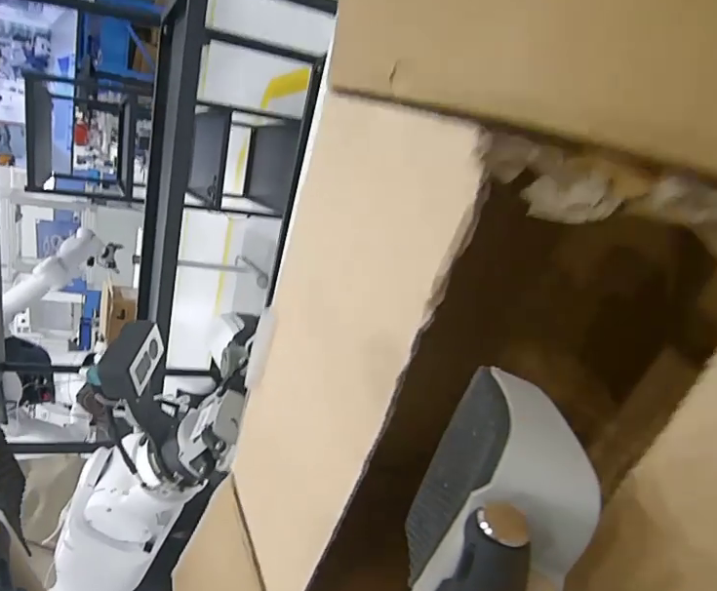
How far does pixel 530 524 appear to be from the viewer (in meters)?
0.081

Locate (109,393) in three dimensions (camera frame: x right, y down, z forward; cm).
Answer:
(-19.3, 7.7, 33.3)

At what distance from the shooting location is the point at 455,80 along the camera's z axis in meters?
0.145

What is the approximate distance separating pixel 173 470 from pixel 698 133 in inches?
15.30

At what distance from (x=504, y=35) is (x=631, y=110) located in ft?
0.134

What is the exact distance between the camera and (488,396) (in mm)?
99

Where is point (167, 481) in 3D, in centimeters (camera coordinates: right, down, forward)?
(-16.5, 16.4, 37.6)

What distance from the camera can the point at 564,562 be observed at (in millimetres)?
83

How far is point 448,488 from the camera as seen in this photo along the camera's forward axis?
0.094 meters

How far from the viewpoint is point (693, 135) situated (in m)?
0.100

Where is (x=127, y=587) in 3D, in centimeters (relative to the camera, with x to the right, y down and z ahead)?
(-25.2, 32.7, 45.4)

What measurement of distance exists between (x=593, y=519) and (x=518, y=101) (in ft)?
0.312

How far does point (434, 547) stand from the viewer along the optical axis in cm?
8.6

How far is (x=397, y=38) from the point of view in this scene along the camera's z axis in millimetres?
167

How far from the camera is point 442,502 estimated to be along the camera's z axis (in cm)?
9.3

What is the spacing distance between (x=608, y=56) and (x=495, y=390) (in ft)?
0.241
